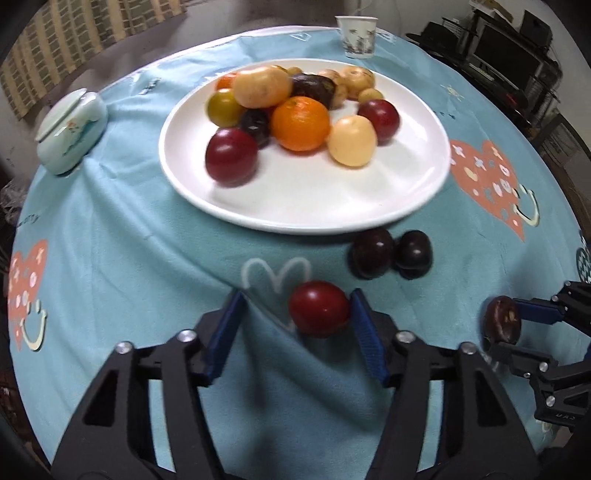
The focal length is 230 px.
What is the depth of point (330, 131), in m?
0.151
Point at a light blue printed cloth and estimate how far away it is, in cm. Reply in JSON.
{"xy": [115, 259], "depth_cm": 13.6}
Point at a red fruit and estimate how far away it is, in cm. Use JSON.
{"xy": [318, 305], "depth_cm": 10.6}
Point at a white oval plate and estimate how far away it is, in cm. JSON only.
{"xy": [296, 194], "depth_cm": 15.5}
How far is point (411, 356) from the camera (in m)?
0.062
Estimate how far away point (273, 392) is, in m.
0.105
